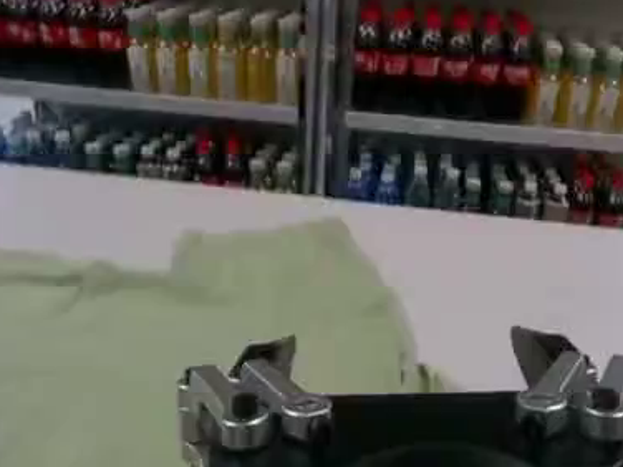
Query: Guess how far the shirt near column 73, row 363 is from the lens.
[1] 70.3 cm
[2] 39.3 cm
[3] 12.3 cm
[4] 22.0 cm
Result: 2
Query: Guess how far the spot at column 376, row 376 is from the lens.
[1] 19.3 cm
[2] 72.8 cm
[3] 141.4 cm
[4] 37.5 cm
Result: 4
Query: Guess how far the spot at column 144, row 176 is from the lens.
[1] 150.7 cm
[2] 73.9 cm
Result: 1
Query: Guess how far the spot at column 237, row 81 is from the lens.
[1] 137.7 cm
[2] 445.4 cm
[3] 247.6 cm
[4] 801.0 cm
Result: 1
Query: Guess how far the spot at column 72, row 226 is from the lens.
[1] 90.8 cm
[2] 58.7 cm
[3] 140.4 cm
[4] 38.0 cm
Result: 2
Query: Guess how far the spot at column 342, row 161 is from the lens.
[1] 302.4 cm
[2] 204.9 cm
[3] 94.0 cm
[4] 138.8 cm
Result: 4
